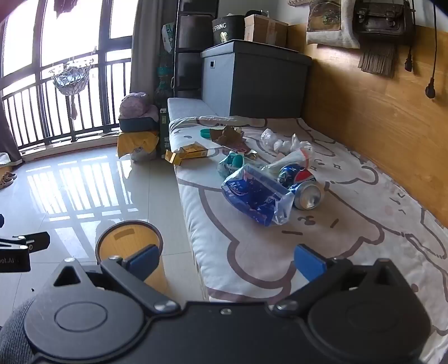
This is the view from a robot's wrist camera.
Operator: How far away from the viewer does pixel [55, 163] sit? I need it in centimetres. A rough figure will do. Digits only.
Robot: 161
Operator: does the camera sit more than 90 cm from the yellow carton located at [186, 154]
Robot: No
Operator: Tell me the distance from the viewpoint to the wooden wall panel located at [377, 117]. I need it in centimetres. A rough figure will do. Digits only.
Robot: 53
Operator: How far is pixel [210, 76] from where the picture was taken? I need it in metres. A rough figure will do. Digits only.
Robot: 1.05
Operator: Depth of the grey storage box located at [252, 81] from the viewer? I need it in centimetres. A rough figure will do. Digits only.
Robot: 76
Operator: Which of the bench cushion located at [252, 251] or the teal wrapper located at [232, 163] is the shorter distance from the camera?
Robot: bench cushion
